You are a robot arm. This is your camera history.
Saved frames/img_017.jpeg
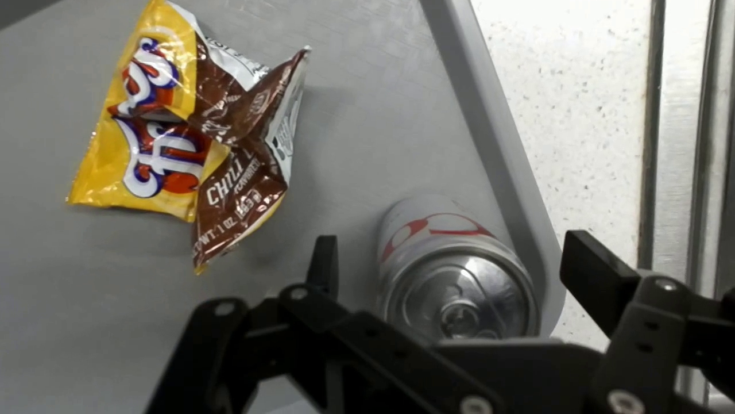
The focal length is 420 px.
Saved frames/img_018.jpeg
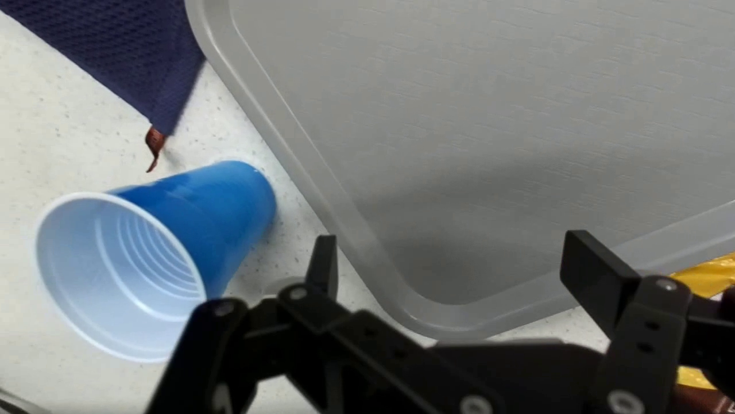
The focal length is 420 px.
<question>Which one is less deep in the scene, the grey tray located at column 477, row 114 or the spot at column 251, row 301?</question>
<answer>The grey tray located at column 477, row 114.</answer>
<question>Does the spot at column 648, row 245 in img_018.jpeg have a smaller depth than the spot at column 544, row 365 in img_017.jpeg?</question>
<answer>Nope.</answer>
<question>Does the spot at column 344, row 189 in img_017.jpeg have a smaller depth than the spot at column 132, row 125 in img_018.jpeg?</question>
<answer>Yep.</answer>
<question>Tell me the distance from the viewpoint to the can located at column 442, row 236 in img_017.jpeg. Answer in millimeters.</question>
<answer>153mm.</answer>
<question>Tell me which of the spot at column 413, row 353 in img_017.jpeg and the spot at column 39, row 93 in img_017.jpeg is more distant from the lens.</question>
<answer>The spot at column 39, row 93 in img_017.jpeg.</answer>
